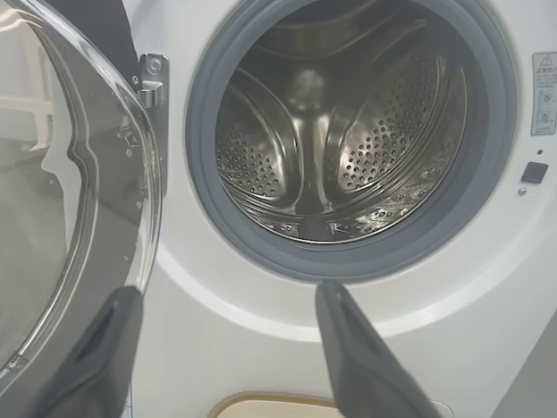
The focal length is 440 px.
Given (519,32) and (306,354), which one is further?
(306,354)

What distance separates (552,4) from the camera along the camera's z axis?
0.397 metres

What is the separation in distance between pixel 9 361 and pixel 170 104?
257 mm

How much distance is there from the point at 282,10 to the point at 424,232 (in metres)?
0.281

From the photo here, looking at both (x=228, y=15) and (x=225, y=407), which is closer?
(x=228, y=15)

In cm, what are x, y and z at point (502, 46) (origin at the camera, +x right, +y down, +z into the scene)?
(19.8, -14.5, 41.2)

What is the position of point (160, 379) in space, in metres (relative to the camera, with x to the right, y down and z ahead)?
(-0.154, 0.223, 0.564)

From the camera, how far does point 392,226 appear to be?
0.538 m

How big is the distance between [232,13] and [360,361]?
0.369m

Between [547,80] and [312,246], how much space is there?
0.291 meters

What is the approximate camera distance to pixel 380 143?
2.589ft

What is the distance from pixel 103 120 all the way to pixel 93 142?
24 millimetres

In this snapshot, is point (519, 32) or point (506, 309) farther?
point (506, 309)

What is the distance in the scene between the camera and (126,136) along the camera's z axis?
0.273 meters

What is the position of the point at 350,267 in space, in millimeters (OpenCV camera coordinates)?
(81, 67, 522)

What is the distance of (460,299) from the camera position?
533 millimetres

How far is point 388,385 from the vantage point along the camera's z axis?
0.250ft

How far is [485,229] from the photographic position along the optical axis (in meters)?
0.507

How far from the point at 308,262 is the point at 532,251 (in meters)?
0.241

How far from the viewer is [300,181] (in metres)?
0.813

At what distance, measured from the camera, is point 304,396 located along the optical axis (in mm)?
585
